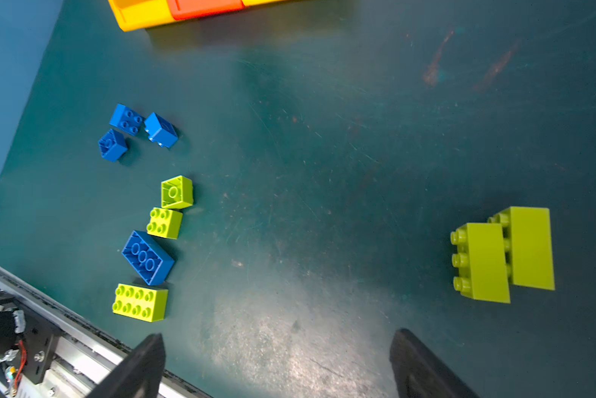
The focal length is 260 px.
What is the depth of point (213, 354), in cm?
26.5
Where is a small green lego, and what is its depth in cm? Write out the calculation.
Position in the image: (176, 188)
Endpoints: (177, 176), (177, 209)
Span in pixels = 209 - 176 = 33 px
Real span ≈ 3.8 cm
Distance = focal length · real span / span in pixels = 260 · 3.8 / 33 = 29.9 cm
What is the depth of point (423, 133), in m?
0.231
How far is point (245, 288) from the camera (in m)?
0.266
